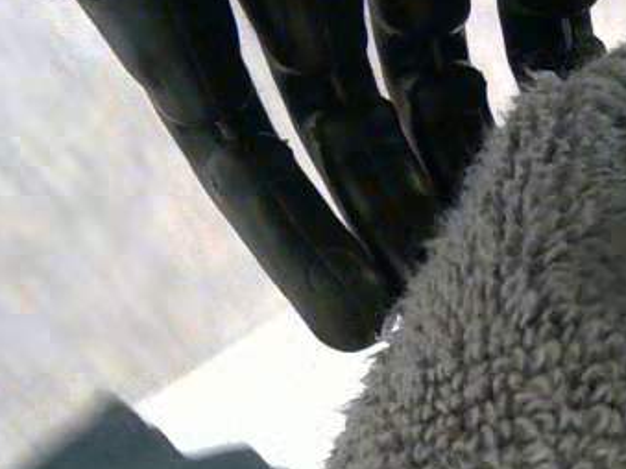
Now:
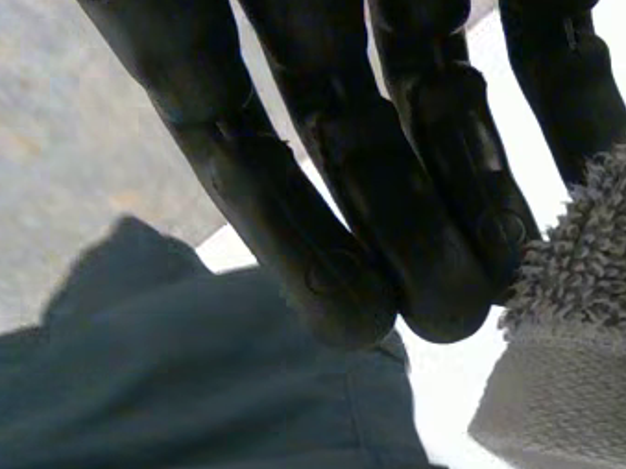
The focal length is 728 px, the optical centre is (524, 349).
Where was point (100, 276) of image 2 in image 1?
[88, 461]
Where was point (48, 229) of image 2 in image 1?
[37, 379]
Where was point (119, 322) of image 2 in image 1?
out of view
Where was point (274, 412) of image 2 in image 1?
out of view
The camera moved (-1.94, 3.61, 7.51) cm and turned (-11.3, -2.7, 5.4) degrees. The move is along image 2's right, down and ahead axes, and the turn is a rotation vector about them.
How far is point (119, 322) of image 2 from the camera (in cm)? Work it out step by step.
Match in image 1: out of view, so can't triangulate
Depth by eye ~ 30.6 cm
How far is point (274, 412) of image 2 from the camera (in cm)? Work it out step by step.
Match in image 1: out of view, so can't triangulate
Depth by eye ~ 32.4 cm
